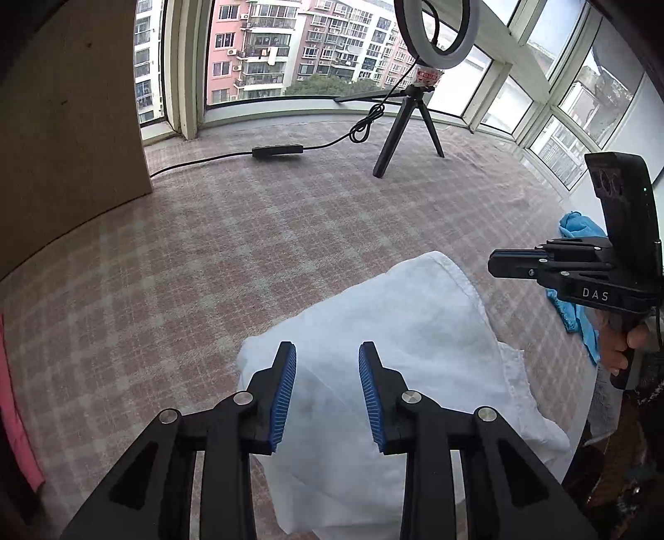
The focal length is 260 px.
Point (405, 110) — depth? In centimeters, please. 29.3 centimeters.
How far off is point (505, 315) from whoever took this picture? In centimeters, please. 23.1 centimeters.
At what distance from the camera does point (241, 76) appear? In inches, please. 13.0 inches.
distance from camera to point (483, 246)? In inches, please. 11.1 inches.
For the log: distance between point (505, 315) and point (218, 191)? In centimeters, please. 33.3 centimeters.
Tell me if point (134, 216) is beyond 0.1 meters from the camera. Yes.
